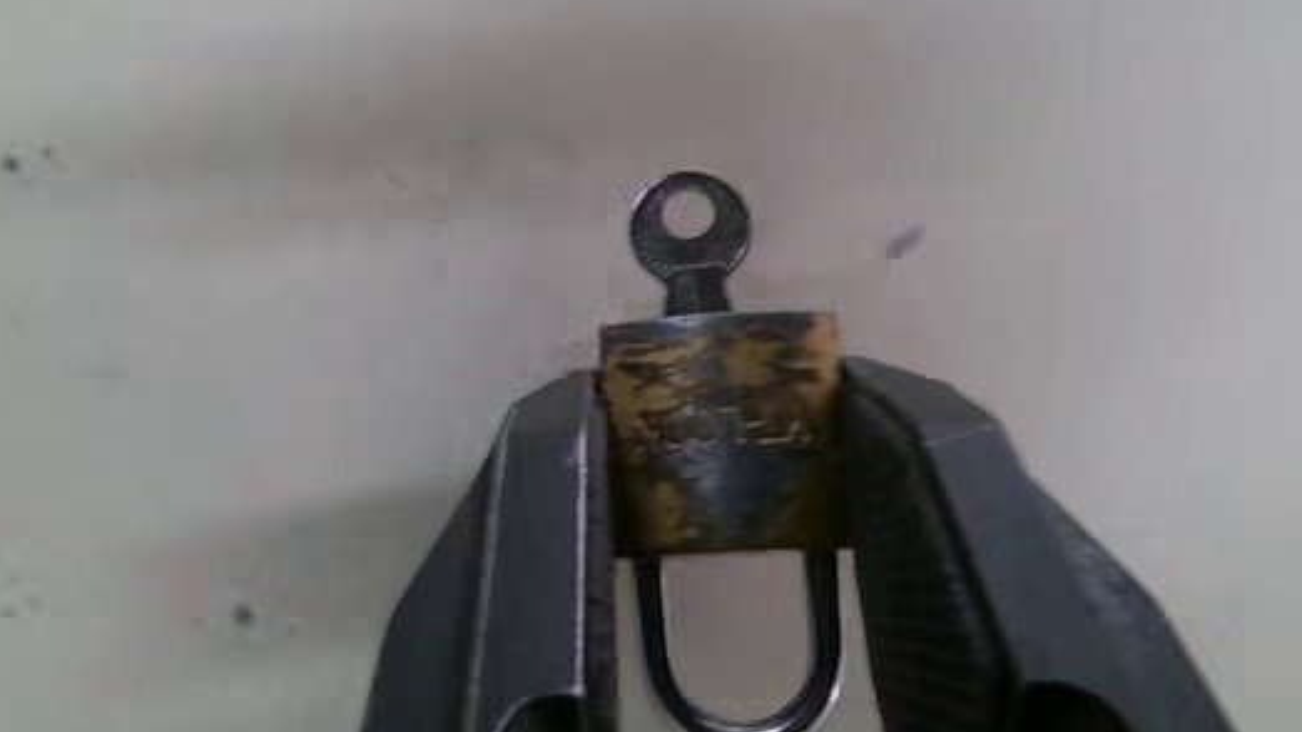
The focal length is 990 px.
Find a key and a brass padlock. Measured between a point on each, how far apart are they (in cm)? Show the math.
Key: at (685, 235), depth ≈ 11.5 cm
Brass padlock: at (723, 431), depth ≈ 9.2 cm
Offset in the image plane ≈ 2.1 cm
Depth offset = 11.5 - 9.2 = 2.3 cm
Total distance = √(offset in the image plane² + depth offset²) = √(2.1² + 2.3²) = 3.1 cm
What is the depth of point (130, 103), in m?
0.113
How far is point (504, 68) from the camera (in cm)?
12.4
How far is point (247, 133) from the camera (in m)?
0.115
